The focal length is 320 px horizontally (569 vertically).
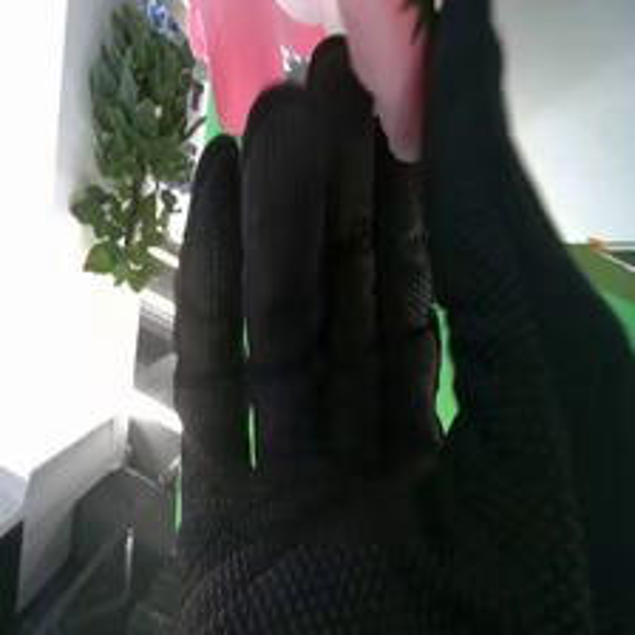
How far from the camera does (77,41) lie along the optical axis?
90.62 inches

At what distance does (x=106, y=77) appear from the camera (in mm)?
2425

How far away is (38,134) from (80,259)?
591 mm

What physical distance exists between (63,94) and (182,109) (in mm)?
808

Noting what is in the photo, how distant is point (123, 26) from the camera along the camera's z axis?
2.476 meters

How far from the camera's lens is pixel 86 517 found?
2946 mm

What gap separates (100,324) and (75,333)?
23.8 cm

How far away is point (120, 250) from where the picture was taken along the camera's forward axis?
2656 millimetres

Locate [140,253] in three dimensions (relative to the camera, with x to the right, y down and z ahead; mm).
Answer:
(-1551, -299, 2741)

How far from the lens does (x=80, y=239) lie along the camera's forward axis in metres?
2.564

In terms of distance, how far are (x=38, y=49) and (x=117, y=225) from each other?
0.787 m

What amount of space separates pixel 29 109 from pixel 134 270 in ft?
2.948

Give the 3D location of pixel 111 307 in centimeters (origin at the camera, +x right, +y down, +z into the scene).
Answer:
(-196.4, -4.2, 299.4)

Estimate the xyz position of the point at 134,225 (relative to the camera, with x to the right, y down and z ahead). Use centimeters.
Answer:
(-157.2, -42.9, 269.3)

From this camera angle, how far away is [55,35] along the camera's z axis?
2205 millimetres

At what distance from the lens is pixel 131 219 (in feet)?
8.733

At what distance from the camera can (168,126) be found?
2.645 m

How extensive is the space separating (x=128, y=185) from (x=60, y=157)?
44.1cm
